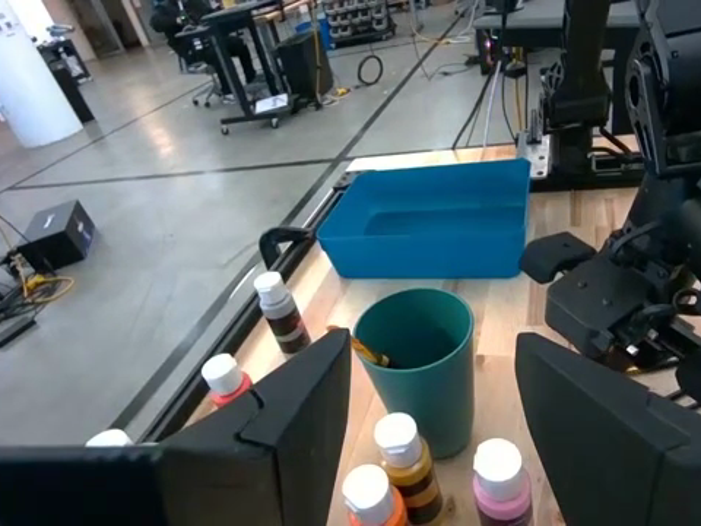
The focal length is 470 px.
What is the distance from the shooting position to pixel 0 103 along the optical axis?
5284 millimetres

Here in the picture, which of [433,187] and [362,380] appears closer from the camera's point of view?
[362,380]

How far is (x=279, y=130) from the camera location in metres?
4.119

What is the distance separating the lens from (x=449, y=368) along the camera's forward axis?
310mm

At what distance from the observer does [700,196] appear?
0.243 meters

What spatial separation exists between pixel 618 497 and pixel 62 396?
2.346 metres

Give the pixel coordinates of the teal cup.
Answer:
[418, 366]

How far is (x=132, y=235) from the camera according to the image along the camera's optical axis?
312.7 cm

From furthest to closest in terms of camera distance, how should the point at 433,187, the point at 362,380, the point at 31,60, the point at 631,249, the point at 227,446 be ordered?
1. the point at 31,60
2. the point at 433,187
3. the point at 362,380
4. the point at 631,249
5. the point at 227,446

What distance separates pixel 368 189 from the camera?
0.720 m

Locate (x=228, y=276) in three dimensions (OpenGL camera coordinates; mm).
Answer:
(-602, -70, -2424)

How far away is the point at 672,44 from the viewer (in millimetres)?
233

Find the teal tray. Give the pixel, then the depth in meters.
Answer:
(431,219), 0.680 meters

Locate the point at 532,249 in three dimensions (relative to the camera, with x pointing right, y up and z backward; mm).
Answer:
(158, 12, -399)

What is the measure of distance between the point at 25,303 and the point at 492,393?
119.22 inches

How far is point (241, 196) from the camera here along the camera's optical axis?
3193mm

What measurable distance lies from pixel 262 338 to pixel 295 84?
4219 mm

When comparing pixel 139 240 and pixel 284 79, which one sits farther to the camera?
pixel 284 79

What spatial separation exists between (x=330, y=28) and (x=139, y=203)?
3.288 meters
